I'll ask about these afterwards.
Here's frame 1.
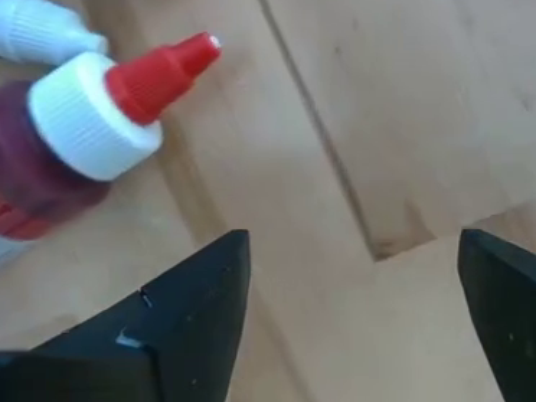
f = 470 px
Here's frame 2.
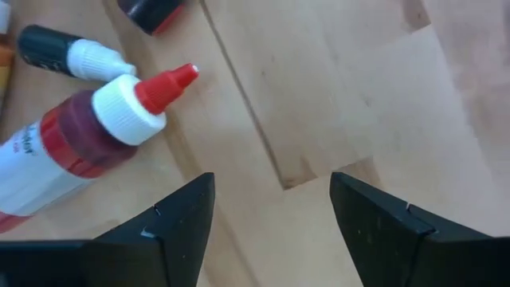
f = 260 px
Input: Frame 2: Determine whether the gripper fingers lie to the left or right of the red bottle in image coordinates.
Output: right
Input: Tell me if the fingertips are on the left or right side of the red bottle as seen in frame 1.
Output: right
